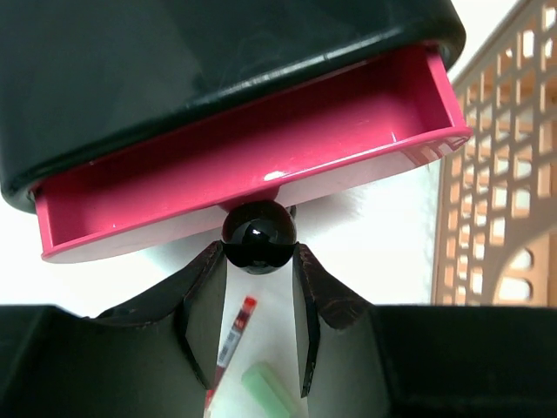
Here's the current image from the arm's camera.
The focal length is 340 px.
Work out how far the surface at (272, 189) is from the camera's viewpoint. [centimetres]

approximately 12 centimetres

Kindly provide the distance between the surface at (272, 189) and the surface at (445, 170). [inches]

approximately 8 inches

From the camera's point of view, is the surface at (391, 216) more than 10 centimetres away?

yes

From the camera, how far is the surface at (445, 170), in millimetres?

approximately 272 millimetres

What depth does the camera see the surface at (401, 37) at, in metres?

approximately 0.11 metres

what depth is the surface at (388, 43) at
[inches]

approximately 4 inches

